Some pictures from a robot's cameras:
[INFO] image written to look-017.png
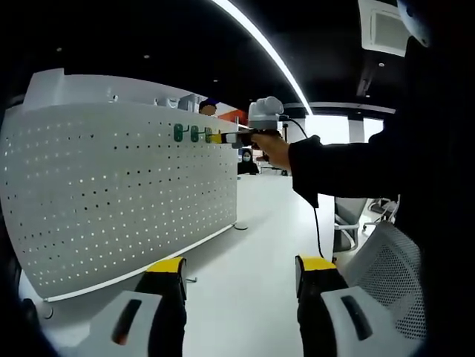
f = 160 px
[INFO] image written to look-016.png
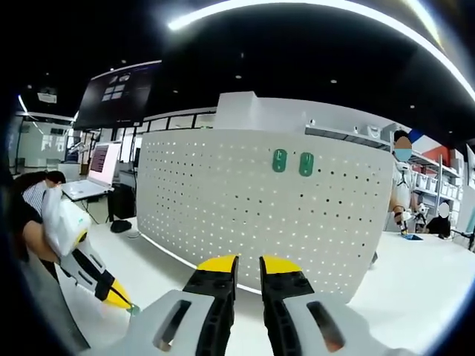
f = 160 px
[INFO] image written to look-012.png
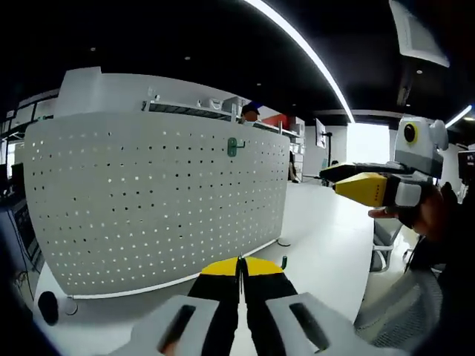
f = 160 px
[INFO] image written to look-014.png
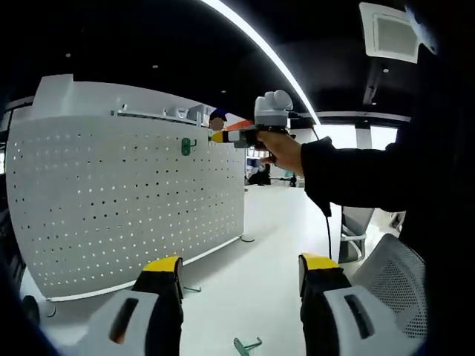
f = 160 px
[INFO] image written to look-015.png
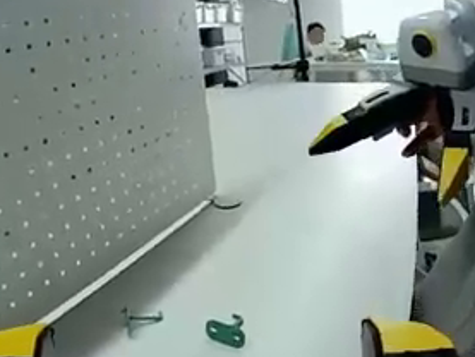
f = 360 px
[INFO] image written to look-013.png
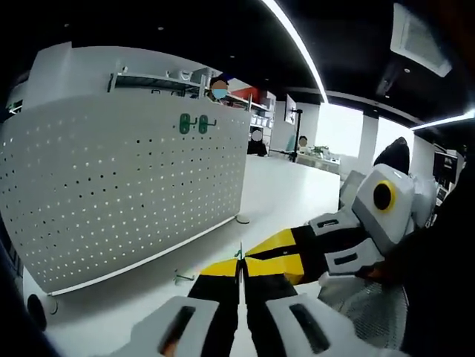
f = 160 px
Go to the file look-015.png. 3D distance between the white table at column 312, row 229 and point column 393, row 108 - 26 cm
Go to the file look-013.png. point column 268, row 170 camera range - 133 cm
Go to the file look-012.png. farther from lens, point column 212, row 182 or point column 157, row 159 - point column 212, row 182
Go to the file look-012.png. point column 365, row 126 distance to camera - 374 cm
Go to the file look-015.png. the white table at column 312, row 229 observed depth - 54 cm
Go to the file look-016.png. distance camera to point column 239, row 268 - 33 cm
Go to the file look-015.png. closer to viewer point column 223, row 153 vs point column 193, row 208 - point column 193, row 208
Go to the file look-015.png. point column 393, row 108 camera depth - 33 cm
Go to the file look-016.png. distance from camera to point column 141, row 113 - 52 cm
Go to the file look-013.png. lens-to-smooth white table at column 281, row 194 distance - 85 cm
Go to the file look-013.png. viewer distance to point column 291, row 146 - 217 cm
